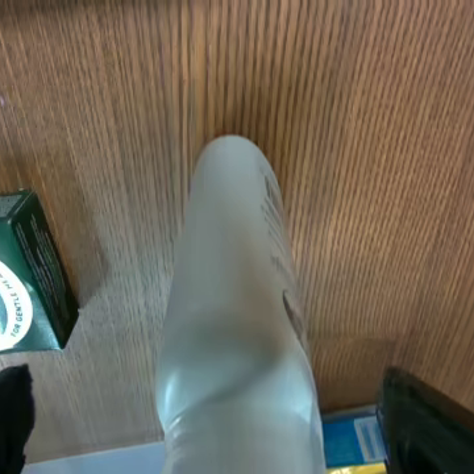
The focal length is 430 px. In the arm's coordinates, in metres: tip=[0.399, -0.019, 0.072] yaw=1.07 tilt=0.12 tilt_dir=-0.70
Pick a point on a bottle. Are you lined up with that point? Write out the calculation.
Bottle: at (233, 303)
Going straight down, the gripper lands at: (211, 208)
Offset right in the picture ≈ 0.005 m
Offset up in the picture ≈ 0.031 m (measured in the arm's xy plane; from this camera angle, the point appears below the landing spot)
Picture right, in the arm's axes = (cos(yaw), sin(yaw)) = (cos(1.07), sin(1.07)) = (0.480, 0.877)
Picture up, in the arm's axes = (-sin(yaw), cos(yaw)) = (-0.877, 0.480)
Move = offset right × picture right + offset up × picture up = 0.005 × (0.480, 0.877) + 0.031 × (-0.877, 0.480) = (-0.025, 0.019) m
Target = tip + move = (0.399, -0.019) + (-0.025, 0.019) = (0.374, 0.000) m
Distance to move = √((-0.025)² + 0.019²) = 0.031 m
Lined up (within 0.02 m)? 0.031 ≥ 0.02, so no
